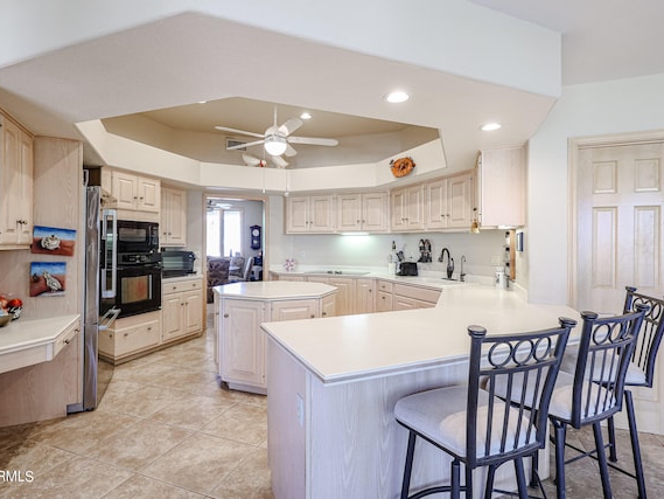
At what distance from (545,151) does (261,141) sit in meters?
2.53

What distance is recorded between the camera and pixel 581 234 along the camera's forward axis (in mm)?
2686

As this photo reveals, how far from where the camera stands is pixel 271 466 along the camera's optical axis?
6.09ft

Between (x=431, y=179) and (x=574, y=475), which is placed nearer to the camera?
(x=574, y=475)

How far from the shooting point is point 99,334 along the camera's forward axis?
381 centimetres

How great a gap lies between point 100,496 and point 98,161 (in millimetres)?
2912

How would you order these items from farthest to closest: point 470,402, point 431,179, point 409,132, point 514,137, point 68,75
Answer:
point 409,132 > point 431,179 > point 514,137 > point 68,75 > point 470,402

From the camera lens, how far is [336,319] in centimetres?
201

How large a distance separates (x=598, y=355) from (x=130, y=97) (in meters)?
3.11

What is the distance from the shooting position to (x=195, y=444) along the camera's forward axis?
2343mm

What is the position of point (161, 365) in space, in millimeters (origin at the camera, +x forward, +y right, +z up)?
(3832, -1927, -1304)

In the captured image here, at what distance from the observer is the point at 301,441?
1410 millimetres

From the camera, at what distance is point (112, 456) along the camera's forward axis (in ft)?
7.20

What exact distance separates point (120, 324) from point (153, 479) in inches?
88.2

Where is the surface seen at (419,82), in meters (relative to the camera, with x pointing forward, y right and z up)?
(1.79, 0.45, 0.87)

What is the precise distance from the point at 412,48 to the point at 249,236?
9057mm

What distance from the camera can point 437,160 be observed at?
12.2 feet

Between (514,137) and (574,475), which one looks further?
(514,137)

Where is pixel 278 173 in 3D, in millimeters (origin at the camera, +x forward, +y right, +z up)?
(5160, -814, 1144)

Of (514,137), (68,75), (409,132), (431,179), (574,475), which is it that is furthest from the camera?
(409,132)

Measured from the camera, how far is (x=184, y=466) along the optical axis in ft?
6.92

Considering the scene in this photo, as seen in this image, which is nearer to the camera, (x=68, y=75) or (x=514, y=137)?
(x=68, y=75)

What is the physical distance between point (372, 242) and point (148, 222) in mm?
3270
